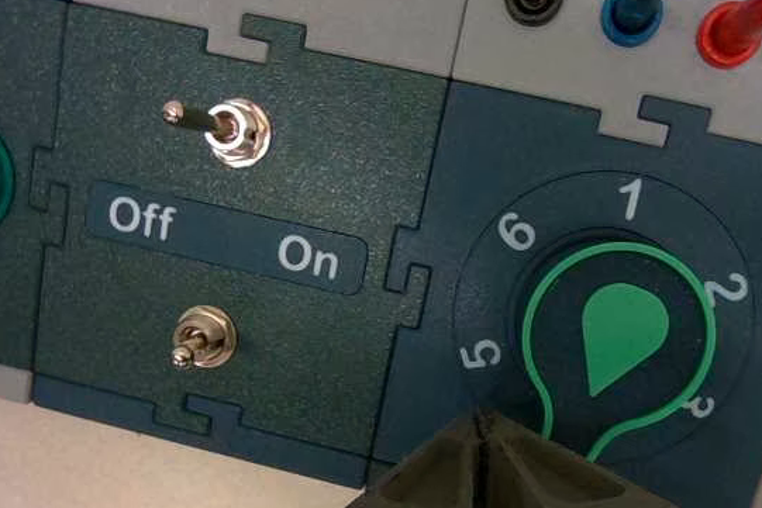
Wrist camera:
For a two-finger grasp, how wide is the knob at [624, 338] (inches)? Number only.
1.6
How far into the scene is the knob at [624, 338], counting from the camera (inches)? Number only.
5.1
